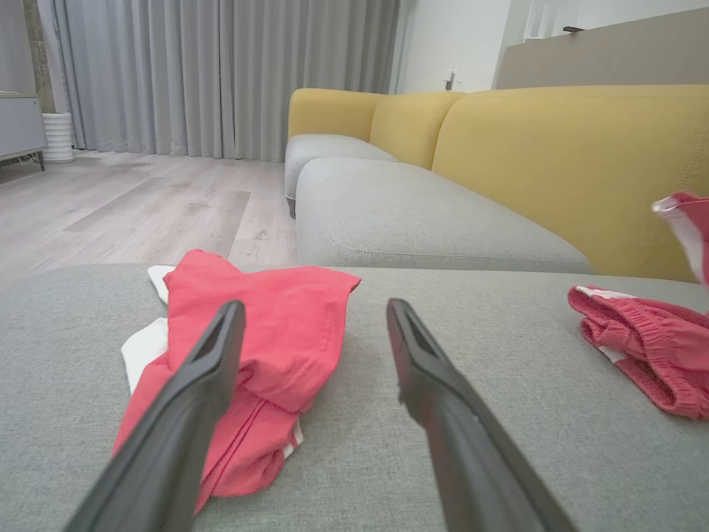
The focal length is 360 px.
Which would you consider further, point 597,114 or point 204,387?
point 597,114

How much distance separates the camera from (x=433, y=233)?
72.6 cm

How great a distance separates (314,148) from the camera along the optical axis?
76.12 inches

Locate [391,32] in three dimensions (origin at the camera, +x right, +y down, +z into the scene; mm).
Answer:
(333, -2119, 3370)

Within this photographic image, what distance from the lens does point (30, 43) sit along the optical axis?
228.1 centimetres

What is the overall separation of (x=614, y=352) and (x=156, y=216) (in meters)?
1.818

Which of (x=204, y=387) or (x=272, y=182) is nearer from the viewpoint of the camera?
(x=204, y=387)

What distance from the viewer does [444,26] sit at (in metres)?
2.381

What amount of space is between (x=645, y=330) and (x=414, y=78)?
9.844 feet

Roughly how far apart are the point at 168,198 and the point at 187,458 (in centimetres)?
221.5

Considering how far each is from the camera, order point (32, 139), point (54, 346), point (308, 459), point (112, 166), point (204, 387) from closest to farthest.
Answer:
point (204, 387), point (308, 459), point (54, 346), point (32, 139), point (112, 166)

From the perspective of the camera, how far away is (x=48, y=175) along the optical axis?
7.181 ft

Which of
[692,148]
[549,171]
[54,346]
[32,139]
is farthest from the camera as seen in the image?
[32,139]

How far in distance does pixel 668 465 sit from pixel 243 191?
92.89 inches

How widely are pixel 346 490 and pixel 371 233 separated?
0.550 meters

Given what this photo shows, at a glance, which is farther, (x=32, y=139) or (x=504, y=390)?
(x=32, y=139)

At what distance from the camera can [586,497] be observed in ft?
0.682

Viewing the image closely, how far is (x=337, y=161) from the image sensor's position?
4.670 feet

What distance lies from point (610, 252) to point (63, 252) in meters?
1.647

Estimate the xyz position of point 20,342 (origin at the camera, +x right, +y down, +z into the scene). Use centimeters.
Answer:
(-27.6, 6.3, 26.2)

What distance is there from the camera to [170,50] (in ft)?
10.008

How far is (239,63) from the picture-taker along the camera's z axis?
320.8cm

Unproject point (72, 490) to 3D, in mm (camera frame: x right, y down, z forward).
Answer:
(-147, 118, 164)
